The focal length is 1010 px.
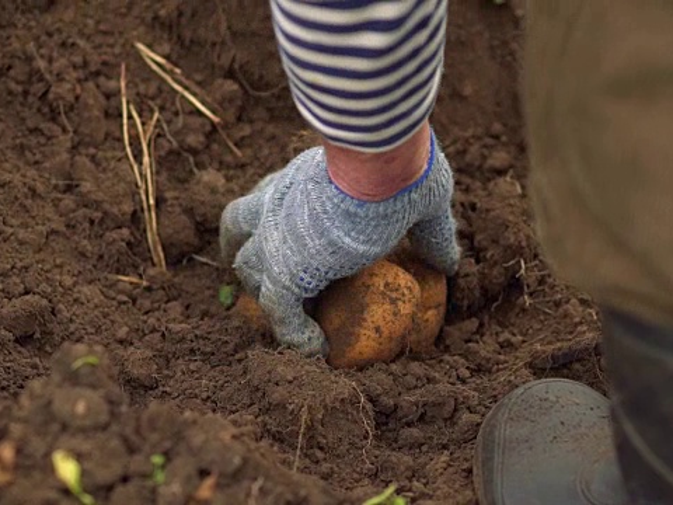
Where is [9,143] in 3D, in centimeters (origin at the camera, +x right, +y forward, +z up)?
(-82, 248, 27)

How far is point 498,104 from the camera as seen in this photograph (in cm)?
281

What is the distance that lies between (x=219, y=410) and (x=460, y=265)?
72 centimetres

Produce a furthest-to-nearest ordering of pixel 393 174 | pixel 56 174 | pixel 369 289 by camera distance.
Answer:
pixel 56 174 > pixel 369 289 > pixel 393 174

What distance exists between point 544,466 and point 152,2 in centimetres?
167

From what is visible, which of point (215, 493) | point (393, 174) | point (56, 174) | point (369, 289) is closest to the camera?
point (215, 493)

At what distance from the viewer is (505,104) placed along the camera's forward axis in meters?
2.81

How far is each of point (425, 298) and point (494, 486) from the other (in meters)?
0.60

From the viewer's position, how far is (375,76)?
4.57ft

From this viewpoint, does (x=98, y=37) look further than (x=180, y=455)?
Yes

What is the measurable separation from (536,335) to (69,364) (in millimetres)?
1193

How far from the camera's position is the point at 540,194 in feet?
4.23

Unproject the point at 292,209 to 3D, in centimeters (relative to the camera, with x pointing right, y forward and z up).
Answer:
(-9, 194, 8)

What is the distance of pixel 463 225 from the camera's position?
248cm

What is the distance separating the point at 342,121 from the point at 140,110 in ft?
4.24

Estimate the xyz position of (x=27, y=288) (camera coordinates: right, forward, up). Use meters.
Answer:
(-0.66, 2.13, -0.08)

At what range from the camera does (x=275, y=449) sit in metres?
1.72

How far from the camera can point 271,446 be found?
1.72 metres

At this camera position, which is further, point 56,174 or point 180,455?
point 56,174

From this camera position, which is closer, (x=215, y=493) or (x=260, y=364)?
(x=215, y=493)

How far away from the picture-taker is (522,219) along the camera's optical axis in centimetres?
248

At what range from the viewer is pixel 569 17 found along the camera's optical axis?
1181 millimetres

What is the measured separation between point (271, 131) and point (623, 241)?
1670mm
